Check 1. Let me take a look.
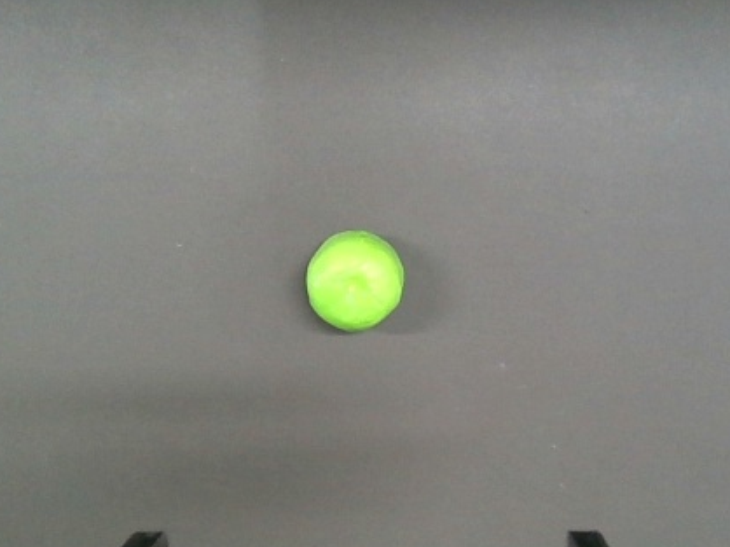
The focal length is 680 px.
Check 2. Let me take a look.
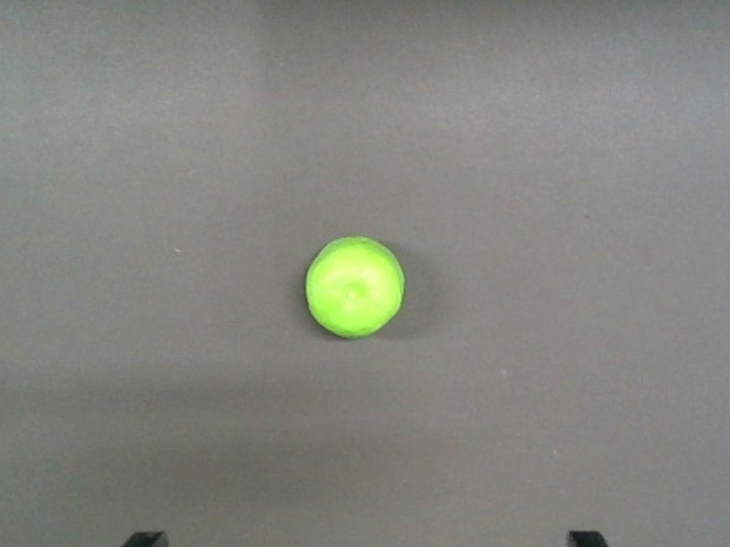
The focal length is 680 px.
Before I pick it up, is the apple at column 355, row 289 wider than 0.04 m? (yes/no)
Yes

